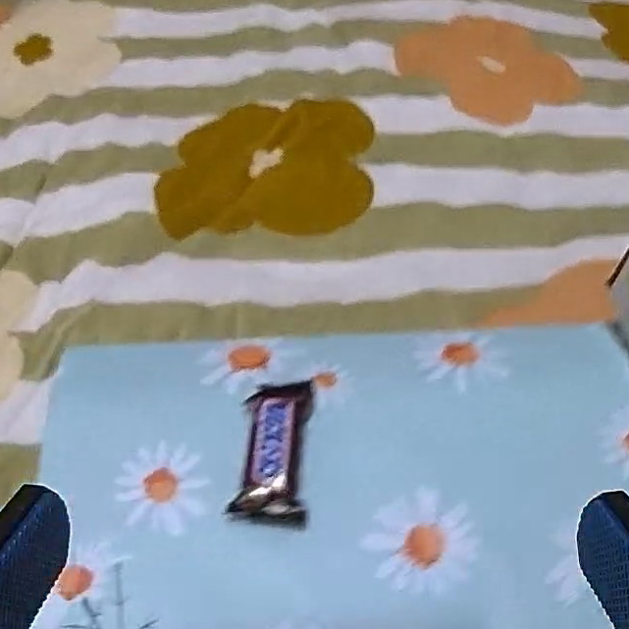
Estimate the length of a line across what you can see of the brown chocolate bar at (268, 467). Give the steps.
Actual span ≈ 8.1 cm
Endpoints: (265, 524), (273, 386)
Apparent span = √((273 − 265)² + (524 − 386)²) = 138 px
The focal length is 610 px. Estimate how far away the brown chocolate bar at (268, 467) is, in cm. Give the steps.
Depth = focal length × actual span / apparent span = 610 × 8.1 / 138 = 35.8 cm
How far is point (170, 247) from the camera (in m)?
0.664
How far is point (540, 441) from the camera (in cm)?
36.2
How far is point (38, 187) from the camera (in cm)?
72.7
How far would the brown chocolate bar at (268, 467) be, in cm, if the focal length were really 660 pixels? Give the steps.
Depth = focal length × actual span / apparent span = 660 × 8.1 / 138 = 38.7 cm
